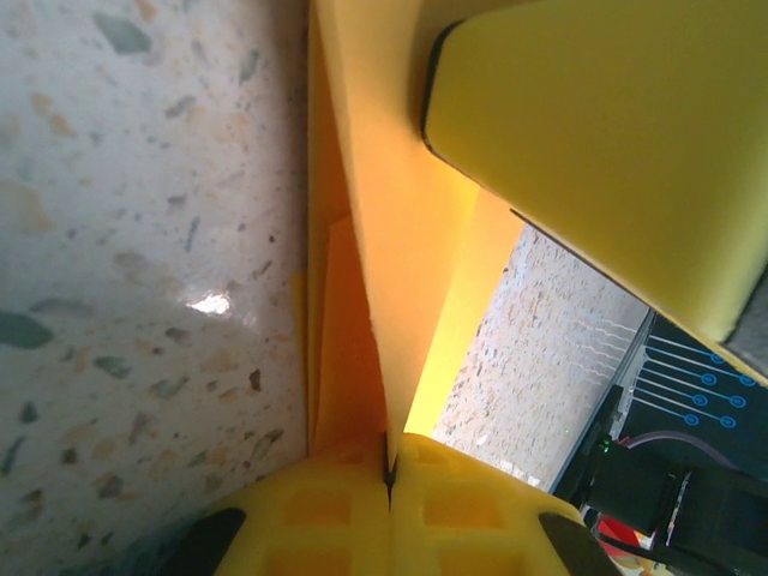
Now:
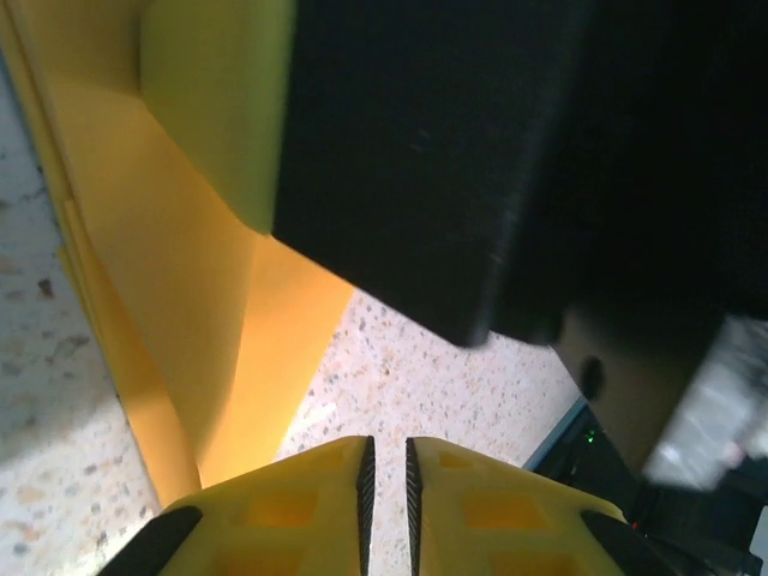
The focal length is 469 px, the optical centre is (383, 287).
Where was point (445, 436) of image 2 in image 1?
[512, 467]
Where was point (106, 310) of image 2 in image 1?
[302, 396]
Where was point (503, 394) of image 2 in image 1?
[552, 417]
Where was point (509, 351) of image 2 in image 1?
[563, 374]
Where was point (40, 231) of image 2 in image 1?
[259, 312]
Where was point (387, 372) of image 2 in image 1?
[487, 414]
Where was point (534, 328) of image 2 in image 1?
moved
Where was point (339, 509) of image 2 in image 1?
on the gripper
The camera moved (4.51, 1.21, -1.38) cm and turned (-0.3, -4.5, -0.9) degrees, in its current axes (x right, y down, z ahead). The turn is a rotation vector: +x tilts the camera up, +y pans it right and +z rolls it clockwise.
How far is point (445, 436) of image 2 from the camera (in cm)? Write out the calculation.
Match in image 1: (512, 467)
Lens distortion: small
Corrected for the turn = (512, 467) rotated by (0.3, 4.5, 0.9) degrees = (549, 471)
Disparity in x = 549 - 445 = 104 px
Pixels from centre = 549 - 383 = 166 px
Depth = (focal length * move right - pixels from centre * move ahead) / disparity = (469 * 4.51 - 166 * (-1.38)) / 104 = (2115.19 - (-229.08)) / 104 = 2344.27 / 104 = 22.5 cm
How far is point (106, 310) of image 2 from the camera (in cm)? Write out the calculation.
Match in image 1: (302, 396)
Lens distortion: small
Corrected for the turn = (302, 396) rotated by (0.3, 4.5, 0.9) degrees = (338, 391)
Disparity in x = 338 - 106 = 232 px
Pixels from centre = 338 - 383 = -45 px
Depth = (focal length * move right - pixels from centre * move ahead) / disparity = (469 * 4.51 - (-45) * (-1.38)) / 232 = (2115.19 - 62.1) / 232 = 2053.09 / 232 = 8.8 cm
